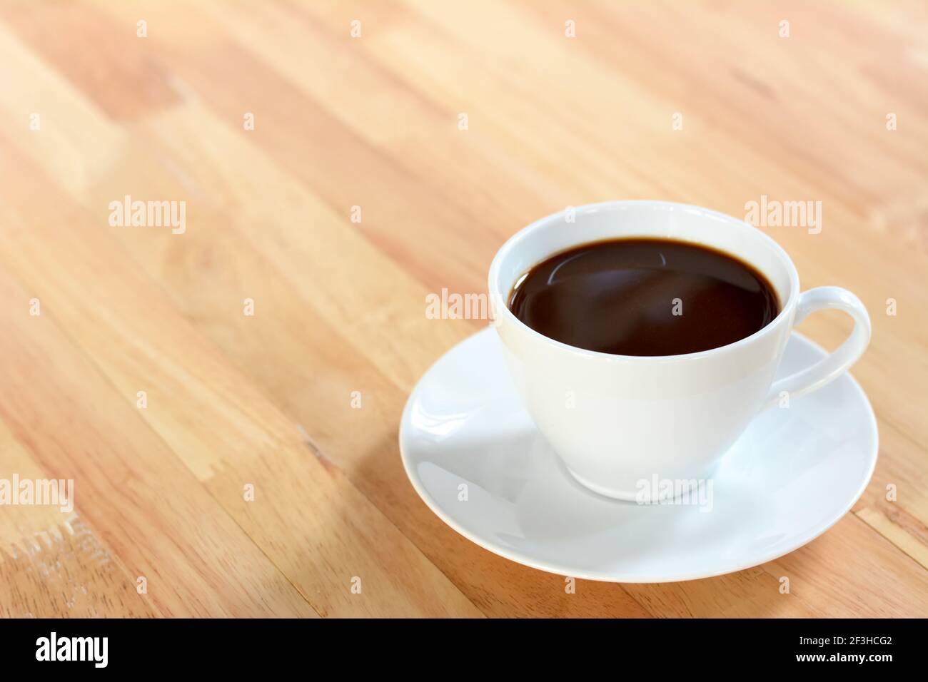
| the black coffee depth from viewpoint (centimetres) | 48.7 |
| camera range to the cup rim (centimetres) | 51.4 |
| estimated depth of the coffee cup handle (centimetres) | 49.0 |
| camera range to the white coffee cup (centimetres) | 45.6 |
